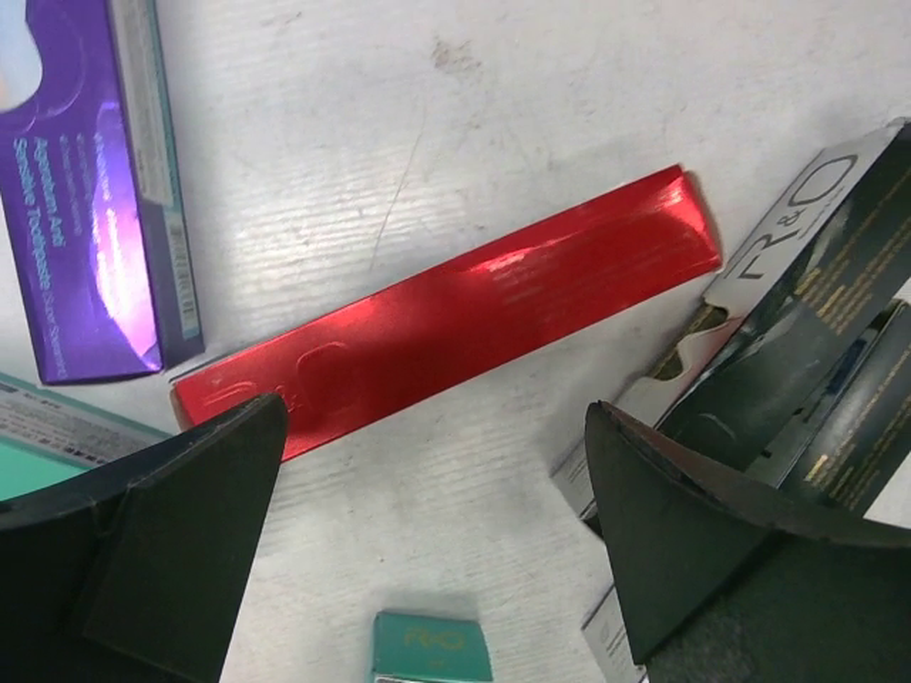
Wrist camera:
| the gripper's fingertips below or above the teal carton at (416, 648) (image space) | above |
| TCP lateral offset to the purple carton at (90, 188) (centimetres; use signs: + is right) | -10.6 |
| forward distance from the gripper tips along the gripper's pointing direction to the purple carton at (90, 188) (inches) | 2.4 |
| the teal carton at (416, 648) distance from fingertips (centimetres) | 13.1 |
